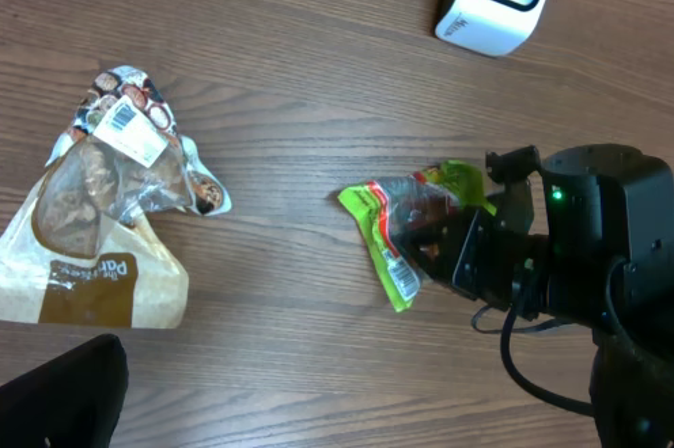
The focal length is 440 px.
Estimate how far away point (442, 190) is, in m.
0.455
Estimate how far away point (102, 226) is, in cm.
33.6
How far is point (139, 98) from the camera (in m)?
0.345
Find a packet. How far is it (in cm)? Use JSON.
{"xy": [80, 266], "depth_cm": 34.6}
